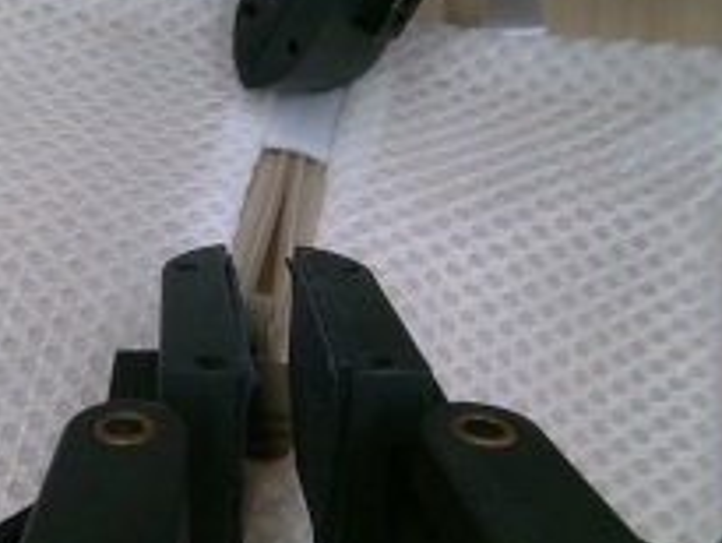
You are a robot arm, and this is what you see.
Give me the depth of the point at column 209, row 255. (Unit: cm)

10.1

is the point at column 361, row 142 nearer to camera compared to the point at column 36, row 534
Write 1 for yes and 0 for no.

0

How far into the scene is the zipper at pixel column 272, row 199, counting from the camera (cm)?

13.6

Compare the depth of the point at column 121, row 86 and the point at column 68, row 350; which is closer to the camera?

point at column 68, row 350

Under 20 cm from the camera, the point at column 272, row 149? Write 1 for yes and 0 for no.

1

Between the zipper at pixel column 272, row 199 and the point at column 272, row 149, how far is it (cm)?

1.0

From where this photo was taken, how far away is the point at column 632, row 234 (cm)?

14.3

